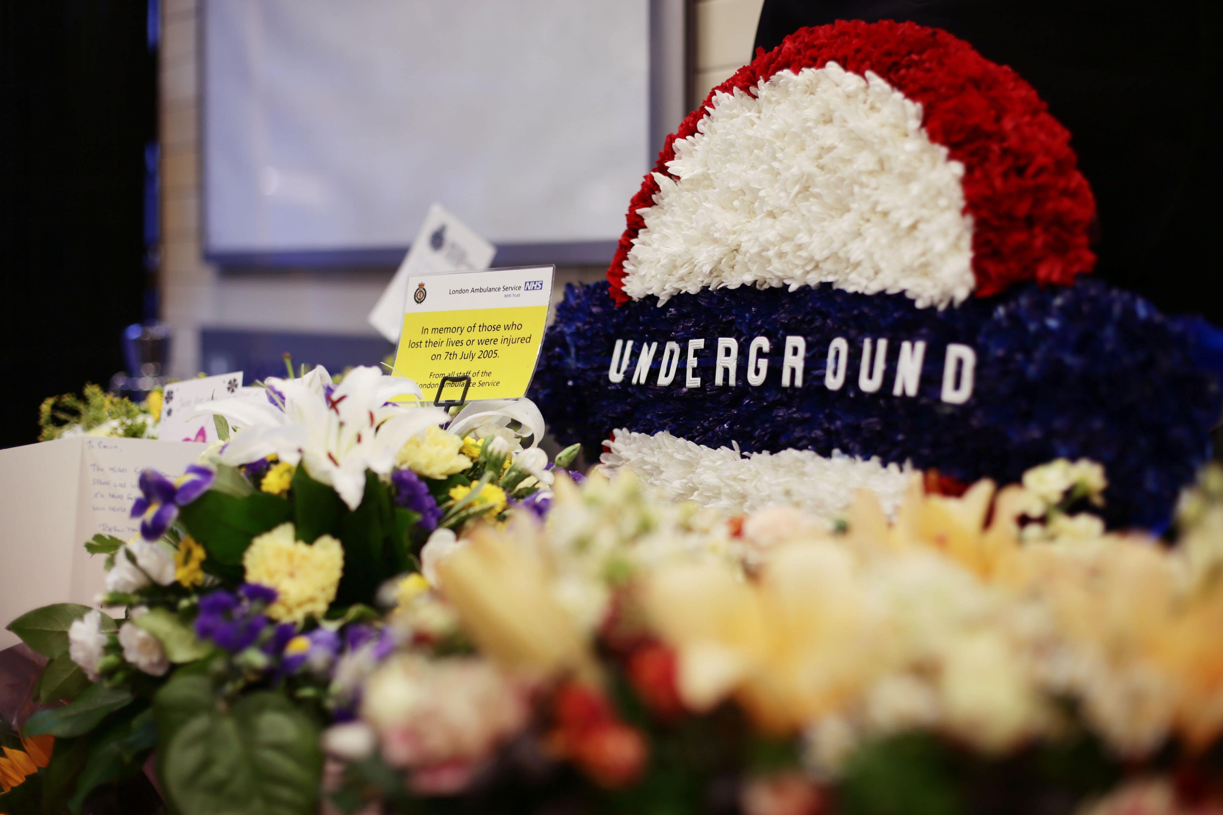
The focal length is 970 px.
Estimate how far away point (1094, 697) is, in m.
0.36
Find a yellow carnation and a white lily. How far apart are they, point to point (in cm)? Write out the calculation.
Yellow carnation: at (295, 572), depth ≈ 55.4 cm
White lily: at (328, 425), depth ≈ 60.2 cm
Difference in the image plane ≈ 8.3 cm
Depth difference = 60.2 - 55.4 = 4.8 cm
Straight-line distance = sqrt(difference in the image plane^2 + depth difference^2) = sqrt(8.3^2 + 4.8^2) = 9.6 cm
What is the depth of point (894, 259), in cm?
61.1
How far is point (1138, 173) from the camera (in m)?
0.65
